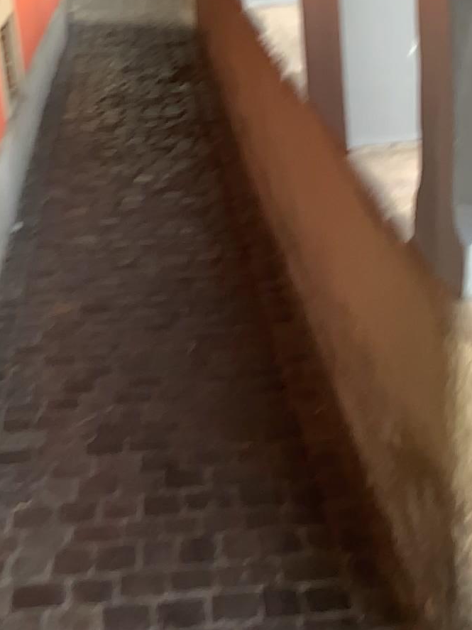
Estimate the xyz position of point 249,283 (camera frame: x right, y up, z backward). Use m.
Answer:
(0.04, 0.11, -3.71)

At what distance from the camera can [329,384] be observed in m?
2.77

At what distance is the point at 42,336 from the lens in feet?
11.2

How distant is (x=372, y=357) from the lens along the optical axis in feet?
7.44

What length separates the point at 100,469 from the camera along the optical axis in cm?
273

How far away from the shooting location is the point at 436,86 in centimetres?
160

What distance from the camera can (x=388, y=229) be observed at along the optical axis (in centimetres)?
206

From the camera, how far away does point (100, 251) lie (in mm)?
4076

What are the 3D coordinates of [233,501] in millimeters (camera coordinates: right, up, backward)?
(-6, -421, -2594)

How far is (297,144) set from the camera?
10.5ft

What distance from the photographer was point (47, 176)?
494 centimetres
